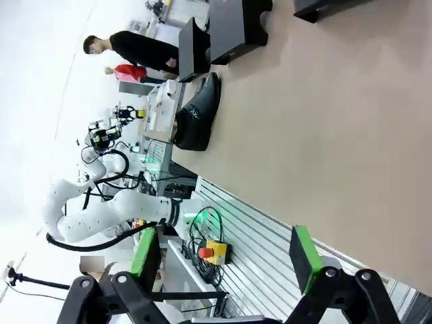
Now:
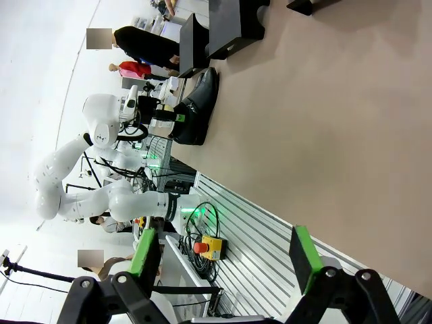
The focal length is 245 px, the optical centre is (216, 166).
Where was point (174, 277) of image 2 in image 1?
[178, 282]
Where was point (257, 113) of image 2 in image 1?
[262, 120]
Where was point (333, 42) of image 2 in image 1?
[339, 50]
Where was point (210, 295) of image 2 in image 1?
[215, 299]
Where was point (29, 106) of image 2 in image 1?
[25, 111]
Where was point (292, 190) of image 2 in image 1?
[301, 197]
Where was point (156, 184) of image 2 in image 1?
[156, 188]
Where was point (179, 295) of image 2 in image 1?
[184, 301]
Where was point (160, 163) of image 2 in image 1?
[160, 166]
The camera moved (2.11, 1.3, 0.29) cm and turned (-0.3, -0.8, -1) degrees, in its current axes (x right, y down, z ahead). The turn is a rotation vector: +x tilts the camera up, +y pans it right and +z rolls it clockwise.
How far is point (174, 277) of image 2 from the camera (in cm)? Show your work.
Same point in image 1: (178, 282)
Lens distortion: too large to triangulate
Depth ≈ 105.9 cm
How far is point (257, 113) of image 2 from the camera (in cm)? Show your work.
Same point in image 1: (262, 120)
Lens distortion: small
Corrected for the turn = (262, 120) rotated by (0.3, 0.8, 1) degrees = (266, 119)
Shift in x = 266 - 257 = 9 px, too small to triangulate
Depth ≈ 52.6 cm
